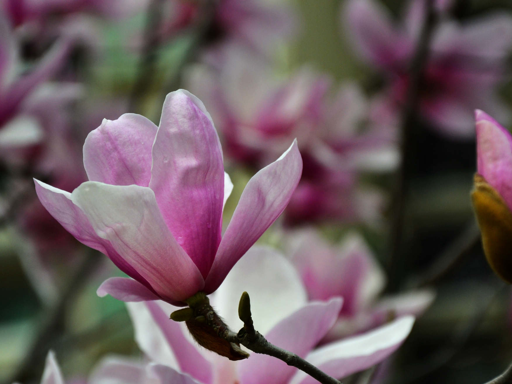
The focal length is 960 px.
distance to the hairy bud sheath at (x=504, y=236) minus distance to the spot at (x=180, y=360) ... -1.9 inches
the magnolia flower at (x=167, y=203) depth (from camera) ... 11.9 inches
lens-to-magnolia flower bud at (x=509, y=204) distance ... 12.1 inches
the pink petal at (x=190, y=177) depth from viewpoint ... 11.7 inches
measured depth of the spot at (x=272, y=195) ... 11.8 inches
